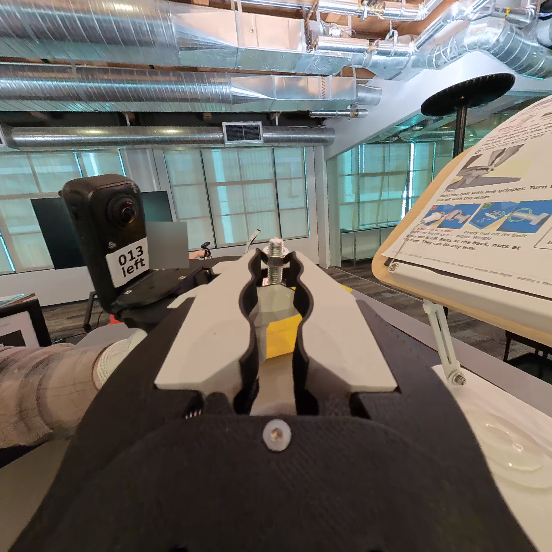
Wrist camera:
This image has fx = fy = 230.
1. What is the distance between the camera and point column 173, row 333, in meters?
0.079 m.
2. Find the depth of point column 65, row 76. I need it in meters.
2.330 m.
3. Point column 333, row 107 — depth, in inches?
129.2 in.
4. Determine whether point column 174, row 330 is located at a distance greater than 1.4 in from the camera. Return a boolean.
True
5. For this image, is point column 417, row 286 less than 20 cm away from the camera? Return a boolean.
False
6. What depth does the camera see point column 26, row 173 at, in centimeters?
401.2 cm.
